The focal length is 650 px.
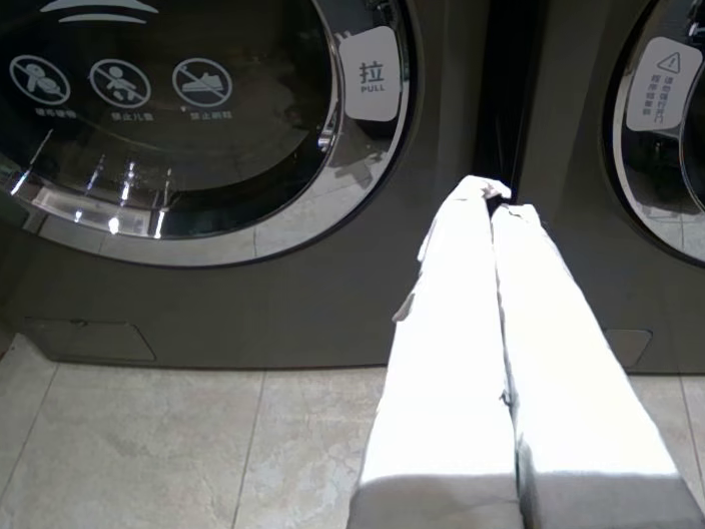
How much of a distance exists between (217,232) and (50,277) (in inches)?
10.04

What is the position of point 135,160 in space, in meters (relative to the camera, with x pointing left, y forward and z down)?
(0.223, 0.717, -0.109)

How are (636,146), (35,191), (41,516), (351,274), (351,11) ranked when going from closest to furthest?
(351,11)
(636,146)
(35,191)
(351,274)
(41,516)

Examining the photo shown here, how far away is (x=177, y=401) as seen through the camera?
106.4 centimetres

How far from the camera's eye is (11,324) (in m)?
1.008

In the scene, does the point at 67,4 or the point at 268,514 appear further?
the point at 268,514

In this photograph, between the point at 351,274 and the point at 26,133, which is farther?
the point at 351,274

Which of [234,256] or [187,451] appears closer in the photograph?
[234,256]

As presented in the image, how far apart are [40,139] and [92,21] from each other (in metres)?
0.165

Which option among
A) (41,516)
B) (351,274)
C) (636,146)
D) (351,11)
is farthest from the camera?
(41,516)

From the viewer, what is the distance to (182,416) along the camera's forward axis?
3.444 feet

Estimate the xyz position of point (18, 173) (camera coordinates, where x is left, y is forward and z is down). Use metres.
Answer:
(0.342, 0.727, -0.095)

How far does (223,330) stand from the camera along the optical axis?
38.12 inches

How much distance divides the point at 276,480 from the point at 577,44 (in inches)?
28.42

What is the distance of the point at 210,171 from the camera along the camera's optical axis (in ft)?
2.395

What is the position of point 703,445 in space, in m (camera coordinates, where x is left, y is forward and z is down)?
(-0.525, 0.943, 0.272)

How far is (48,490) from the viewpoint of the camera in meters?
1.001

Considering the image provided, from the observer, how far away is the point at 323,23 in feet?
1.840

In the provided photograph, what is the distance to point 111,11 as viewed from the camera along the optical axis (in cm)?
57.3

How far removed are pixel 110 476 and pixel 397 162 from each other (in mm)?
646

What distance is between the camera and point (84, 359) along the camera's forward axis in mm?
1072

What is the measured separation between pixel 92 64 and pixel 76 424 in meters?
0.633

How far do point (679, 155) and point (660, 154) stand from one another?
1.9 centimetres
